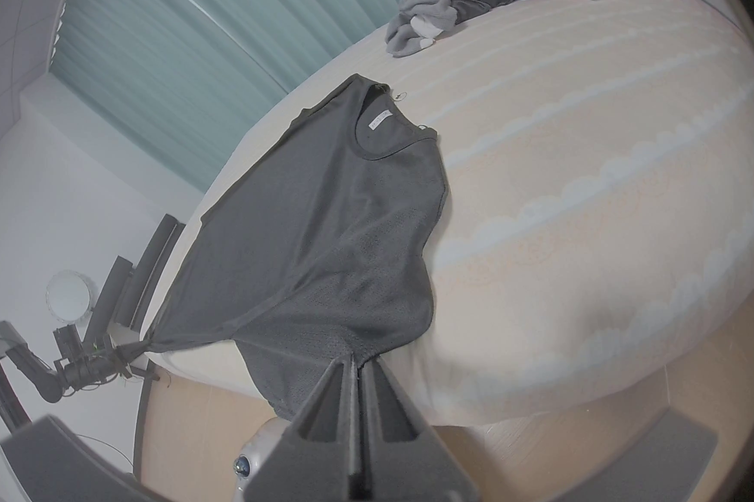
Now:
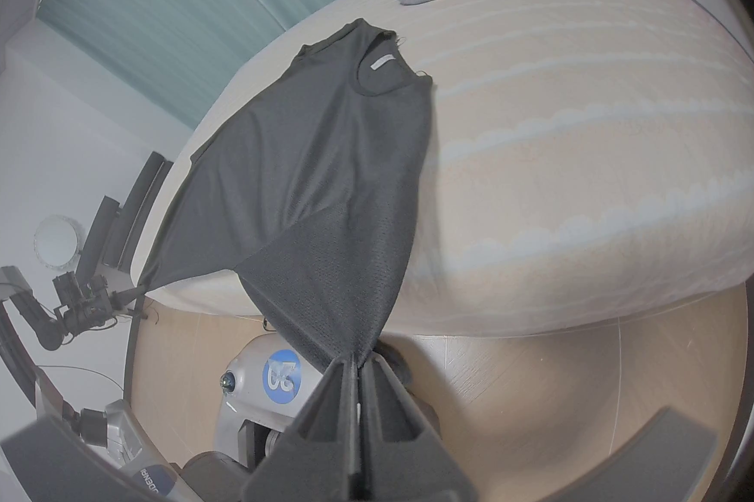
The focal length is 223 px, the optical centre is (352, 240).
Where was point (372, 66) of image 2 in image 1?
[371, 125]
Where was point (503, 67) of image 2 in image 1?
[523, 114]
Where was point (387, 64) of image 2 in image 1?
[386, 122]
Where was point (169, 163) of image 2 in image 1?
[182, 225]
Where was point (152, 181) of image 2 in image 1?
[165, 243]
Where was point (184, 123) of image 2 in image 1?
[195, 187]
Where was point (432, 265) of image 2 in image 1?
[477, 390]
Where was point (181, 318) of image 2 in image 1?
[194, 384]
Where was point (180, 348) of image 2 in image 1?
[193, 415]
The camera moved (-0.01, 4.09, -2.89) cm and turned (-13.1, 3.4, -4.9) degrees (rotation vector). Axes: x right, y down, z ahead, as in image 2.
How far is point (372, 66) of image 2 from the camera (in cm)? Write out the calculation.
Same point in image 1: (371, 125)
Lens distortion: too large to triangulate
Depth ≈ 24.6 cm
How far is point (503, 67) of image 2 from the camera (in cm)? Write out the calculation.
Same point in image 1: (523, 114)
Lens distortion: too large to triangulate
Depth ≈ 14.9 cm
